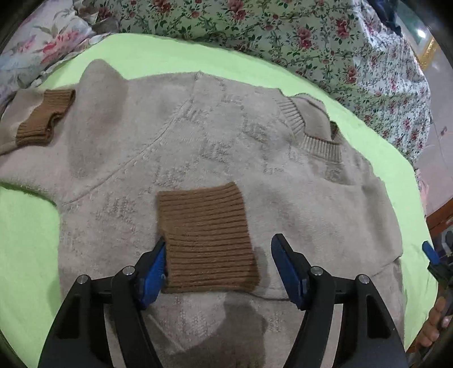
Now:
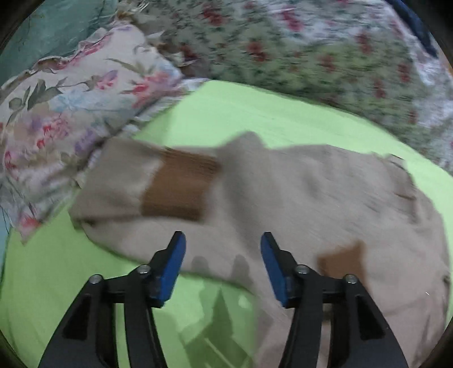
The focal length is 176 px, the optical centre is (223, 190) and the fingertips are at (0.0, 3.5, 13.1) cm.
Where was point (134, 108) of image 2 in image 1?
[41, 64]
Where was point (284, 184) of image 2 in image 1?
[130, 107]
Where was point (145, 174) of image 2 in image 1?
[28, 113]
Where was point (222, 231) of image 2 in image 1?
[59, 151]
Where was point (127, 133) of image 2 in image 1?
[33, 86]
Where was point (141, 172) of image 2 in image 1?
[26, 112]
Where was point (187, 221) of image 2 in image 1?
[40, 147]
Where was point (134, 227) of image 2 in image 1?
[10, 156]
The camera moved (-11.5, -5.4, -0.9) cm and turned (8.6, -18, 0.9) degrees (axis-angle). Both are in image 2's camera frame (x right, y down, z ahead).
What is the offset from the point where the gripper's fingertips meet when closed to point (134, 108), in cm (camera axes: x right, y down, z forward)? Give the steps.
Same point in image 1: (41, 64)
Lens distortion: too large to triangulate
Estimated depth ≈ 22.4 cm
Right of the camera ≈ -13.6 cm
Down from the camera ≈ -12.6 cm
From the fingertips = (right, down, depth) - fingertips = (-13.6, -12.6, 22.4) - (0.0, 3.5, 13.1) = (-13.6, -16.1, 9.3) cm
If I closed now, would that point be between the fingertips? no
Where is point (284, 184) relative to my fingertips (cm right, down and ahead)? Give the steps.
Same point in image 1: (130, 107)
Lens distortion: too large to triangulate
Estimated depth ≈ 19.6 cm
Right of the camera ≈ 7.1 cm
Down from the camera ≈ -0.8 cm
From the fingertips = (right, down, depth) - fingertips = (7.1, -0.8, 19.6) - (0.0, 3.5, 13.1) = (7.1, -4.3, 6.5) cm
If I closed now, would that point be between the fingertips? no
